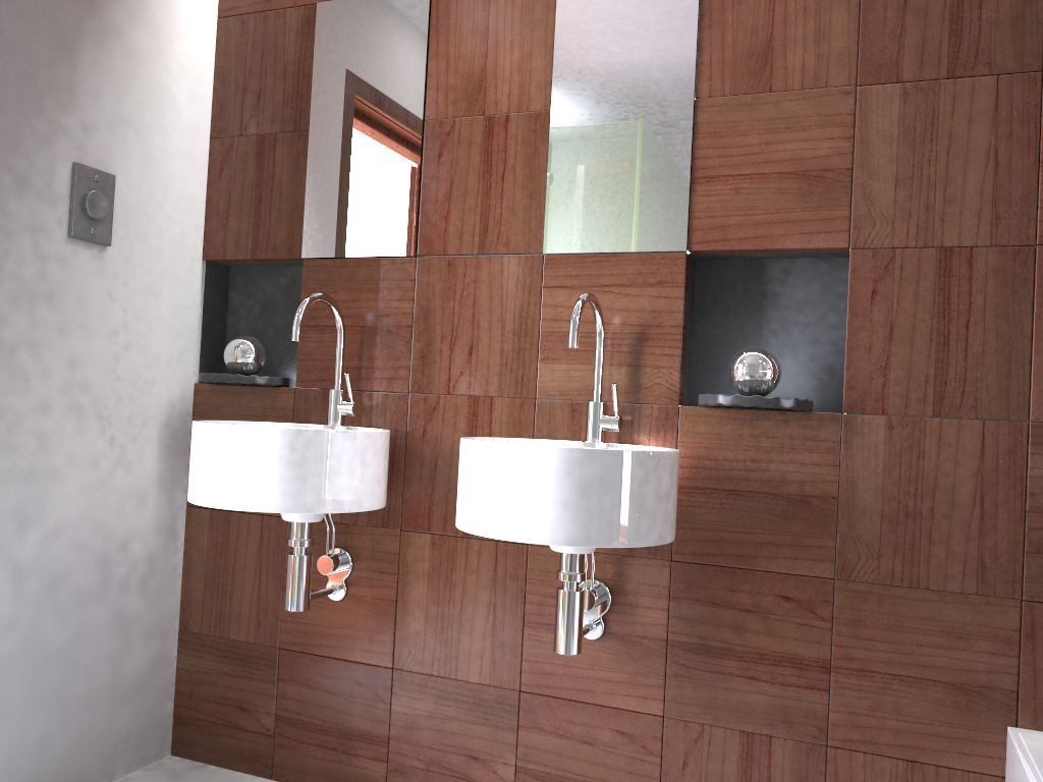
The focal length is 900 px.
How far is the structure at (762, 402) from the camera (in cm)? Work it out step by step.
Endpoints: (697, 399), (812, 404)
True span ~ 22.9 cm
Apparent span = sqrt((812 - 697)**2 + (404 - 399)**2) = 115 px
Distance = focal length * true span / apparent span = 900 * 22.9 / 115 = 179.2 cm
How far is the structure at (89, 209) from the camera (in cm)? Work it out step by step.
Endpoints: (94, 168), (89, 241)
True span ~ 16.3 cm
Apparent span = sqrt((94 - 89)**2 + (241 - 168)**2) = 73 px
Distance = focal length * true span / apparent span = 900 * 16.3 / 73 = 201.0 cm
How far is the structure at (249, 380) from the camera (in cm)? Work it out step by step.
Endpoints: (198, 377), (289, 382)
True span ~ 22.9 cm
Apparent span = sqrt((289 - 198)**2 + (382 - 377)**2) = 91 px
Distance = focal length * true span / apparent span = 900 * 22.9 / 91 = 226.5 cm
